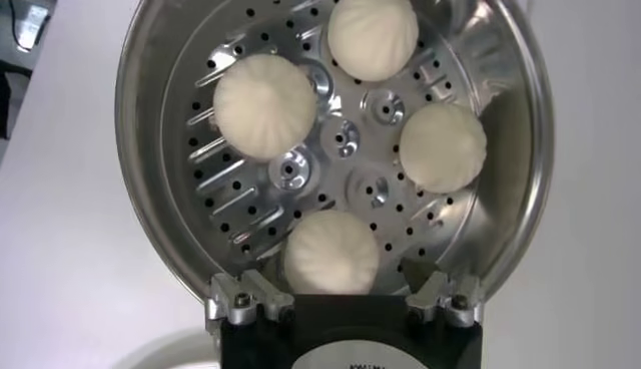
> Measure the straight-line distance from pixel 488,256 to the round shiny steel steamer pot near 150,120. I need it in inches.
10.5
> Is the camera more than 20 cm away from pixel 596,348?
yes
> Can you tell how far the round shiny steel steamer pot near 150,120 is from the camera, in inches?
8.3
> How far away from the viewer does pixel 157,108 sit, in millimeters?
224
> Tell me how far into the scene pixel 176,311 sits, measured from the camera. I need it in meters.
0.383
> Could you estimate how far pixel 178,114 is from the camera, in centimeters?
24.6
